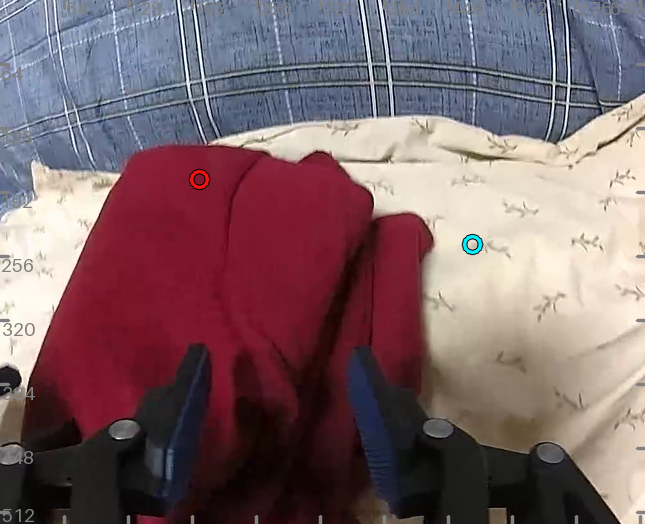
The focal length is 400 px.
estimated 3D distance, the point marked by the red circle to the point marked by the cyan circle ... 17 cm
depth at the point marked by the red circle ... 23 cm
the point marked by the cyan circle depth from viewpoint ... 23 cm
